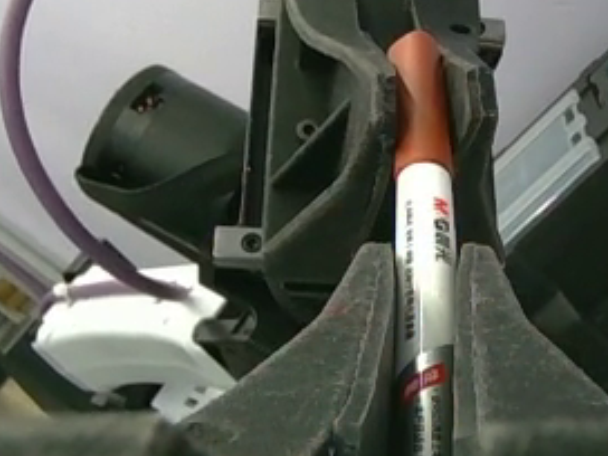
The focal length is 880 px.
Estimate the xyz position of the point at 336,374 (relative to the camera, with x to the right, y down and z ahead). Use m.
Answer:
(0.004, 0.014, 0.090)

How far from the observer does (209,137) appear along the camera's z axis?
337mm

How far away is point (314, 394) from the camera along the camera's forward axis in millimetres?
85

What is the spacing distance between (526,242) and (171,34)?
351mm

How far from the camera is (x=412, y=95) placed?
17.4 centimetres

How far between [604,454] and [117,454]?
0.019m

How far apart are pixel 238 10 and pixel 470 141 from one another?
560 millimetres

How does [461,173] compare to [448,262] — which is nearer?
[448,262]

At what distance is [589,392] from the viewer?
83mm

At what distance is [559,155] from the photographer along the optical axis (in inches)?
21.82

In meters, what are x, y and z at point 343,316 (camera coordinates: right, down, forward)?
(0.005, 0.010, 0.108)

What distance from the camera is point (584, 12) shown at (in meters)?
0.643

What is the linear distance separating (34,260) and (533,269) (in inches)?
18.47

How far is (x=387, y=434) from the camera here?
0.072 meters

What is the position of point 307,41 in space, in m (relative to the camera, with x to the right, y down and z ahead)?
(0.001, -0.048, 0.229)

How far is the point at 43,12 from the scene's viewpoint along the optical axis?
2.415ft

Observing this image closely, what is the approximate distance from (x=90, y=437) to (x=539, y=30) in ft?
2.192

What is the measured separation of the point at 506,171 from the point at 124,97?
0.353 metres

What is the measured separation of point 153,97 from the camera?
34.2 cm
